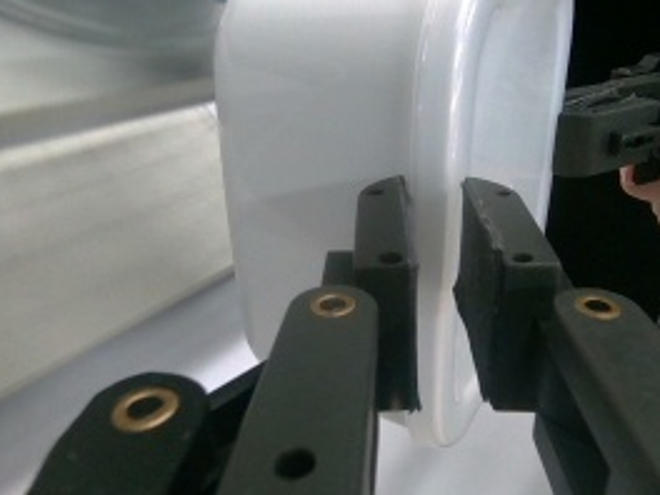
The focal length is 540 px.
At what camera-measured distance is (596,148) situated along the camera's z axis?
0.182m

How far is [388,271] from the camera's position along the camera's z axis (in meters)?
0.082

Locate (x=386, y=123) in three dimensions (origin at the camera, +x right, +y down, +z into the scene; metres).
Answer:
(0.013, -0.029, 0.127)

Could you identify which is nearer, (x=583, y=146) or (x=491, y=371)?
(x=491, y=371)

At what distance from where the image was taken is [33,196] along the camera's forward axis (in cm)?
36.2

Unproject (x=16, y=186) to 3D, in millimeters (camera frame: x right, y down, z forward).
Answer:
(-192, -38, 360)

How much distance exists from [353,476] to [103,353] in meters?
0.321

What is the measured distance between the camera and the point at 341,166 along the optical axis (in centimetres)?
14.1

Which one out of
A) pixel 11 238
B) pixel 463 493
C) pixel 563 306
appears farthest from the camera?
pixel 463 493

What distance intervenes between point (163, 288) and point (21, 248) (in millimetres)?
81

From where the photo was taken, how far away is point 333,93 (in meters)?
0.135

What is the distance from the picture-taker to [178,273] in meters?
0.374

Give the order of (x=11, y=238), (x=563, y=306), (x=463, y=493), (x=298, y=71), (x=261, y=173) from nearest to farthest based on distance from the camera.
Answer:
(x=563, y=306)
(x=298, y=71)
(x=261, y=173)
(x=11, y=238)
(x=463, y=493)

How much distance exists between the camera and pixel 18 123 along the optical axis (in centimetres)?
38.7

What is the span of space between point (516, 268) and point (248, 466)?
0.155 ft

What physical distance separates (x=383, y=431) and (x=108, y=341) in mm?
190

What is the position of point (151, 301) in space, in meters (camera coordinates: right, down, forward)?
(-0.109, 0.033, 0.353)

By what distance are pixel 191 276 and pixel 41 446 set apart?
0.126 metres

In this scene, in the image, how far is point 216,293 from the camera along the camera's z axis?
39.6 cm

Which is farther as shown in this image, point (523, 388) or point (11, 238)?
point (11, 238)

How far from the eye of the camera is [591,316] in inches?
2.79

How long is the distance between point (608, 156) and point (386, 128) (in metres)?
0.106

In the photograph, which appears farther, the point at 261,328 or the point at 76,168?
the point at 76,168
